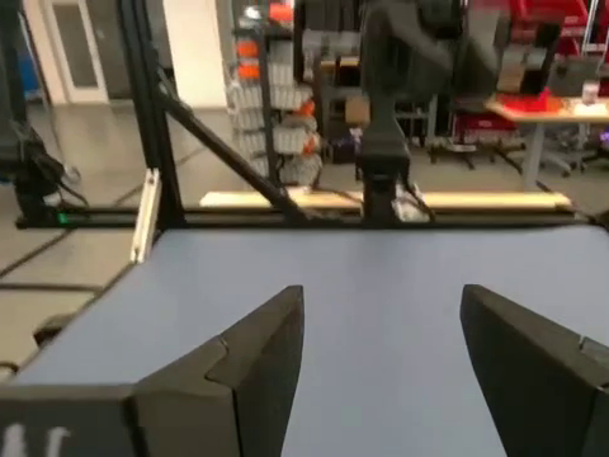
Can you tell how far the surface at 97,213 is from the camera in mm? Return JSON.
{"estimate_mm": 735}
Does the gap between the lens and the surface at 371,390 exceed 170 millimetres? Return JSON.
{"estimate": true}
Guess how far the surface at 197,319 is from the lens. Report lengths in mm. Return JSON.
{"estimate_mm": 470}
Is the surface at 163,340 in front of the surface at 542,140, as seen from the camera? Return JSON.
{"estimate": true}
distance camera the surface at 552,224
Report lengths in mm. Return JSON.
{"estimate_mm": 614}
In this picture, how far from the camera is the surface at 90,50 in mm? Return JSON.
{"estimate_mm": 4499}
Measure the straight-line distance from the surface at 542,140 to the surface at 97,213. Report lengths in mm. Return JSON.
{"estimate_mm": 2373}
